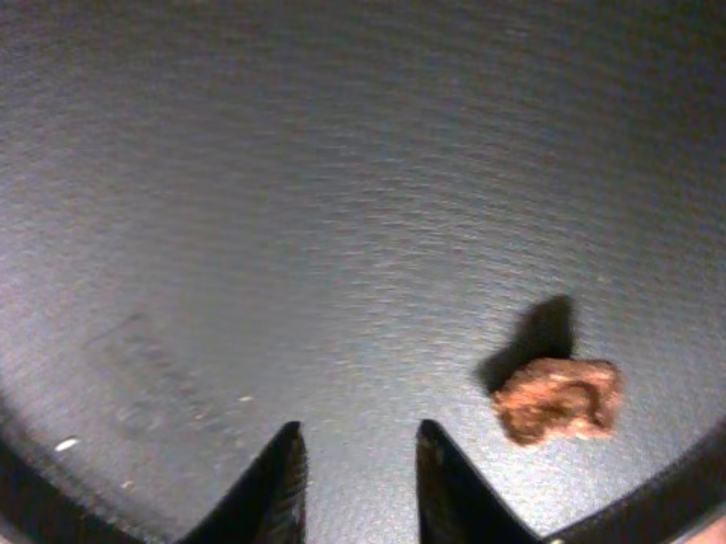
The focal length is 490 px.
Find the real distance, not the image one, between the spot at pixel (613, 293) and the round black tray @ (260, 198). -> approx. 135 mm
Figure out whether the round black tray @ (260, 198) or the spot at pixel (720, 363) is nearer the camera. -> the round black tray @ (260, 198)
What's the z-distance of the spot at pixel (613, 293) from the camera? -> approx. 186 mm
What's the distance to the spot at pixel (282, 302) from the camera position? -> approx. 171 mm
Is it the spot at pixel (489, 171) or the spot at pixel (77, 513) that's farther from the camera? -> the spot at pixel (77, 513)
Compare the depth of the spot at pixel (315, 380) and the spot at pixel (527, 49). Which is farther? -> the spot at pixel (315, 380)
